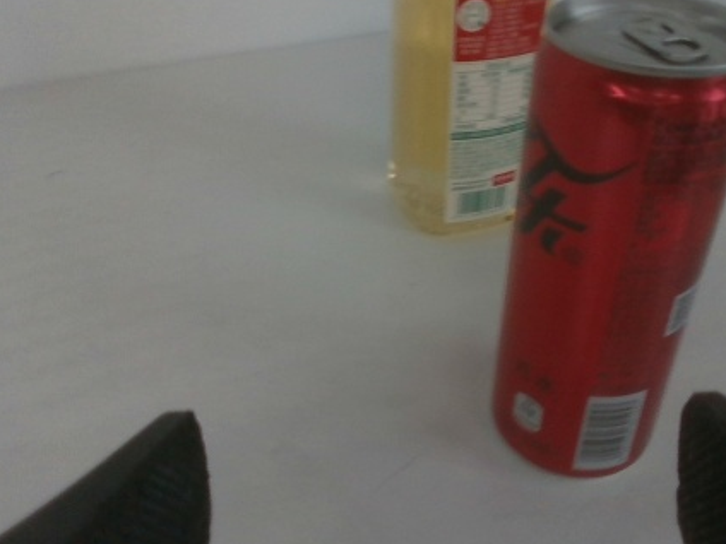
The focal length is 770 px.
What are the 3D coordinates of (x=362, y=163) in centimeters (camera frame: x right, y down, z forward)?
(0.0, -6.2, 43.9)

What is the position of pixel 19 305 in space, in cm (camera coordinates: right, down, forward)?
(-14.6, 1.4, 34.5)

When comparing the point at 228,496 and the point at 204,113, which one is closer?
the point at 228,496

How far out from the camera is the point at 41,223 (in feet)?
1.297

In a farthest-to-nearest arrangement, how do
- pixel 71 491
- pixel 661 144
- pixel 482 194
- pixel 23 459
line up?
pixel 482 194, pixel 23 459, pixel 661 144, pixel 71 491

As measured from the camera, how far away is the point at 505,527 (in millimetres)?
249

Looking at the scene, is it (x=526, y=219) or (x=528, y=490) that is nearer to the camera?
(x=526, y=219)

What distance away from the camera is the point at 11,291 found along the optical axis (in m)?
0.352

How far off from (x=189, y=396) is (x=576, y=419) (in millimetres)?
143

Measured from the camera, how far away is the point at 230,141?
0.462 m

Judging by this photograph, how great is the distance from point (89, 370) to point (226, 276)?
73 mm

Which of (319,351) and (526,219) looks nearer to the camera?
(526,219)

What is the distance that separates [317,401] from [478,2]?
0.168 meters

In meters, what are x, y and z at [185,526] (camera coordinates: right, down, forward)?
(-0.025, 0.035, 0.111)

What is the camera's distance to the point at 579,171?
18.8 centimetres

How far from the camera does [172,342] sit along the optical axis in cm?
32.3

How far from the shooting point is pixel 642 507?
0.254 meters

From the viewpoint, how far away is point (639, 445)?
0.845 feet

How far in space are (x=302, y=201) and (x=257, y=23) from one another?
0.701ft

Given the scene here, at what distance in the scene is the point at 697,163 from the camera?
0.178 m

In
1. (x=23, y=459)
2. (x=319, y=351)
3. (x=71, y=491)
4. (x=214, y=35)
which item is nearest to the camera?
(x=71, y=491)

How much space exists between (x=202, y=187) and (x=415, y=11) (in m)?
0.160

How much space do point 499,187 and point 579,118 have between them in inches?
7.24
